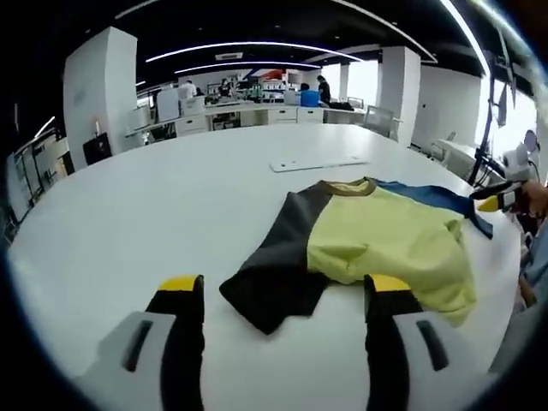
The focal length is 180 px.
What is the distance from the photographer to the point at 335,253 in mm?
191

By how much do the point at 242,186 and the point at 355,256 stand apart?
0.272m

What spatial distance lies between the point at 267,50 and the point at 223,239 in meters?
6.700

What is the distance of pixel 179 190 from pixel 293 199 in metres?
0.259

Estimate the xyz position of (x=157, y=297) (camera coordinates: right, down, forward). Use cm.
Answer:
(-6.6, 5.1, 6.9)

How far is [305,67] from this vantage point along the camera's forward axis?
546.6 cm

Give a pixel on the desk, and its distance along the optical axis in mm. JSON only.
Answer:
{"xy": [154, 197], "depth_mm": 343}

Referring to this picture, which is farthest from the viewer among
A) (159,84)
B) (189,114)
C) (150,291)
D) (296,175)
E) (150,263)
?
(159,84)

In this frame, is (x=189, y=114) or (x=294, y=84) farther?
(x=294, y=84)

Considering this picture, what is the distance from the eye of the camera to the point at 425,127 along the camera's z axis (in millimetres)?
3413

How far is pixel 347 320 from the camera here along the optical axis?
0.151m

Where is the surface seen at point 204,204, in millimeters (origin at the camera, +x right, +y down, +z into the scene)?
(-149, 4, 324)

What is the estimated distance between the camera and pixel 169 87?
1.502 m

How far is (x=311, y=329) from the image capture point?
0.147 meters

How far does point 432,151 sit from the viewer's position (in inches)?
85.15

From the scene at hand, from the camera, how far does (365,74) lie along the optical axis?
13.557 ft

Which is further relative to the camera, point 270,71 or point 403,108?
point 270,71

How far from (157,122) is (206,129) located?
2.268 ft
